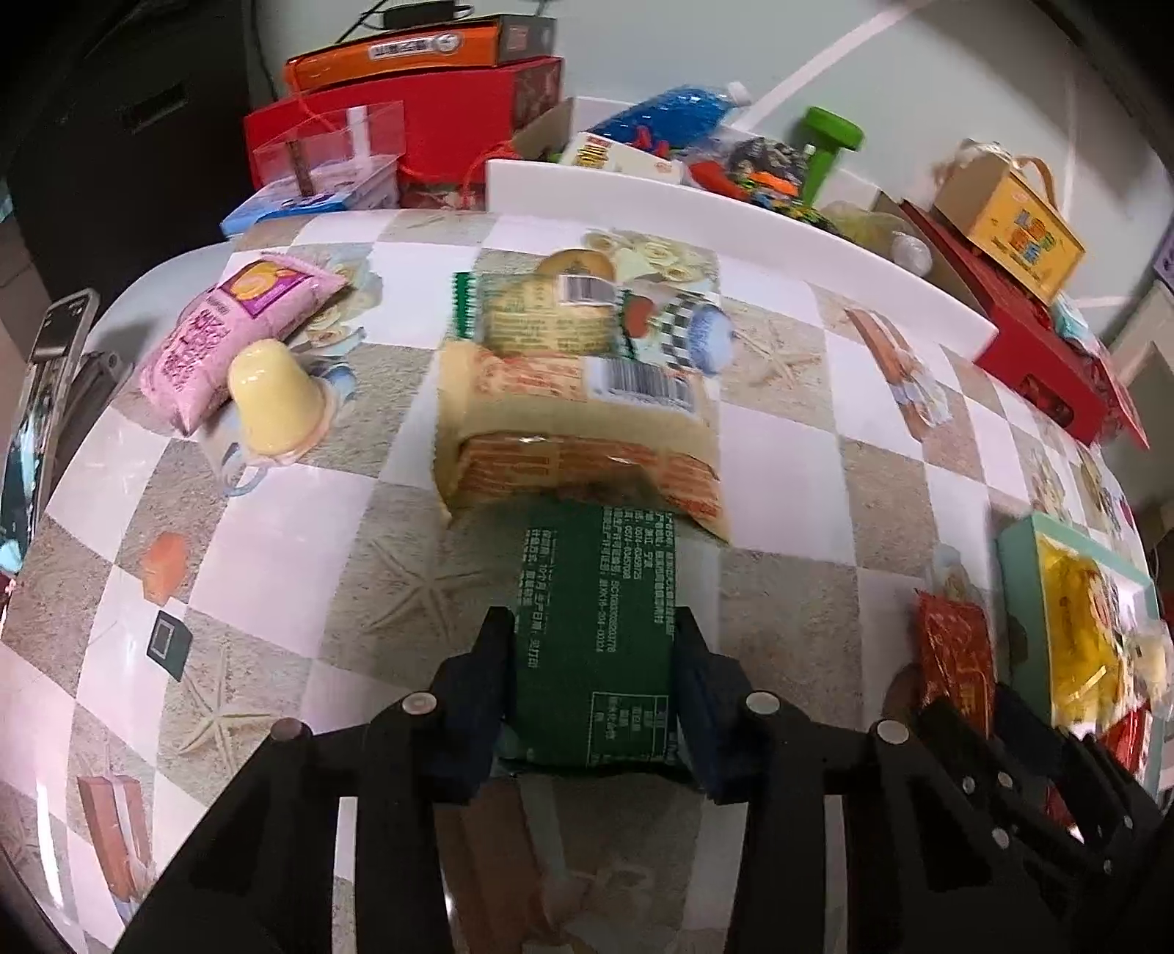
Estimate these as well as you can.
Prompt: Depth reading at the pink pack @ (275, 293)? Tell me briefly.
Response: Depth: 0.148 metres.

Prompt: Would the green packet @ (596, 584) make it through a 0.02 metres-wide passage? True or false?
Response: false

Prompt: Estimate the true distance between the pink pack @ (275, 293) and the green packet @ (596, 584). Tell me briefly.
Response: Approximately 0.183 metres.

